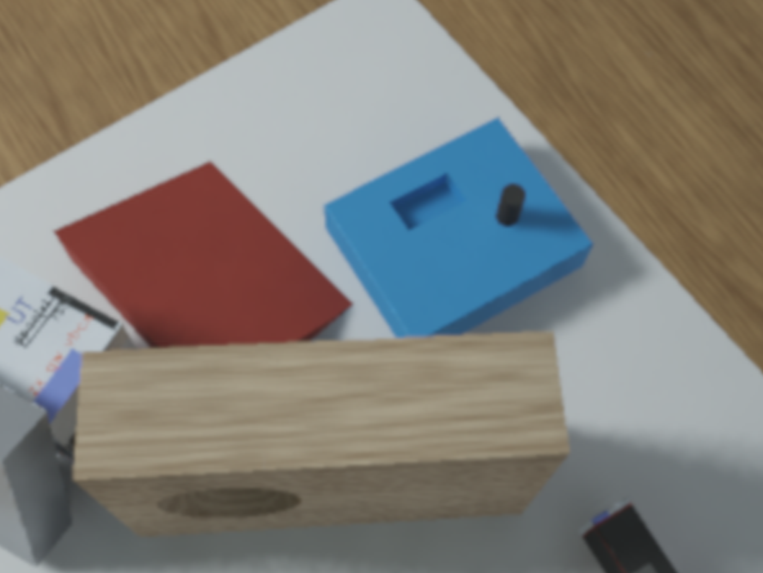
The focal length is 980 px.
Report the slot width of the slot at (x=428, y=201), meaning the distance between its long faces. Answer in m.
0.014
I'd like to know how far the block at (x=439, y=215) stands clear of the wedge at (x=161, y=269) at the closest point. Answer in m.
0.006
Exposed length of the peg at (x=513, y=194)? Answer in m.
0.017
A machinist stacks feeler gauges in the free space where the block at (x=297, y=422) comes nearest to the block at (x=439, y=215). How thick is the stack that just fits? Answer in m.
0.023
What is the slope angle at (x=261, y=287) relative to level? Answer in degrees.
21
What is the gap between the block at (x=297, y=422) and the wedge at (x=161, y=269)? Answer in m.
0.004
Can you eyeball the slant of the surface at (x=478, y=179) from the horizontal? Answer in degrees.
0
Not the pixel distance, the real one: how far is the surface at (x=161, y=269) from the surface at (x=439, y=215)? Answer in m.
0.107
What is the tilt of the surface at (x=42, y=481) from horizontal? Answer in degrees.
90
